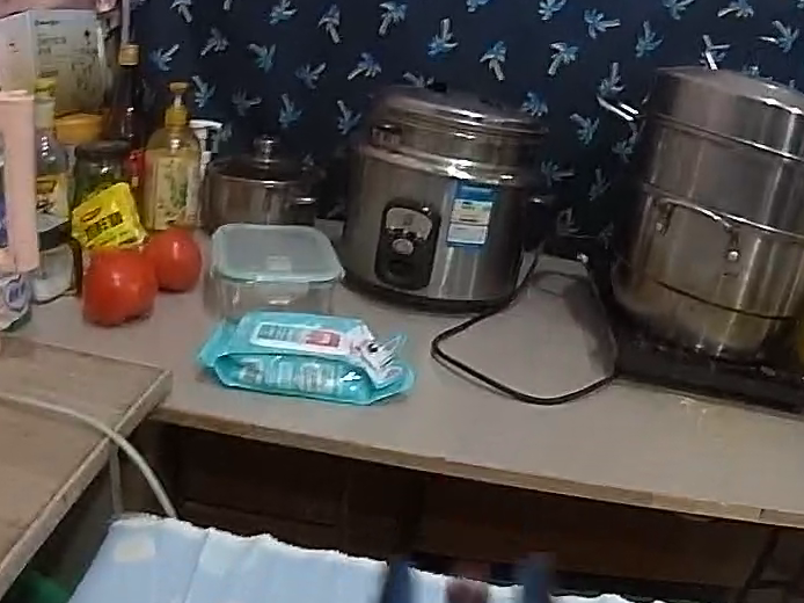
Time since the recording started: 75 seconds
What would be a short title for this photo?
Cluttered kitchen counter with cookware
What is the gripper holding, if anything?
Nothing that can be seen
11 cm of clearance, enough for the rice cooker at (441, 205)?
No
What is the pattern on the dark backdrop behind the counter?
Small light blue palm-like shapes
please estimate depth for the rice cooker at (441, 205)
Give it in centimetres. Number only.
81.3
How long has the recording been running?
75 seconds
